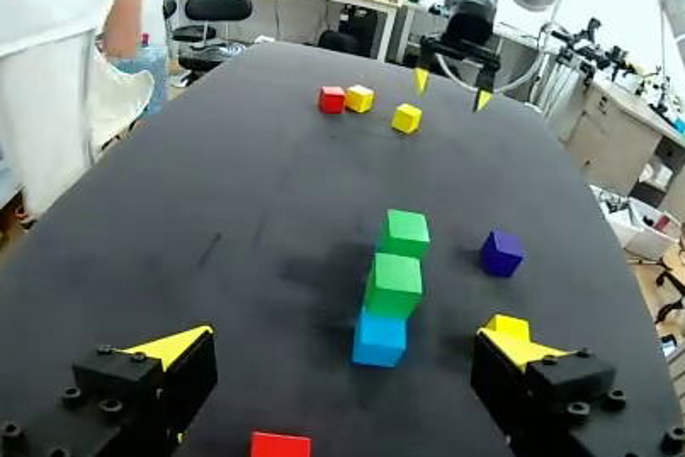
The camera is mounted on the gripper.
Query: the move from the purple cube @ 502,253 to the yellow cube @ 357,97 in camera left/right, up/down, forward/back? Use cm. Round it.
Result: 12 cm left; 21 cm up; 22 cm forward
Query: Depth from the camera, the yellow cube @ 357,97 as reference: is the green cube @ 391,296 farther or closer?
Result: closer
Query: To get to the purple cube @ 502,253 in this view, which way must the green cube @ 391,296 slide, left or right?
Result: right
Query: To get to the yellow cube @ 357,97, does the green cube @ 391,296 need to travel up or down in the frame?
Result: up
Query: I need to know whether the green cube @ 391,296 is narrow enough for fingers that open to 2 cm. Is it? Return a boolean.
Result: false
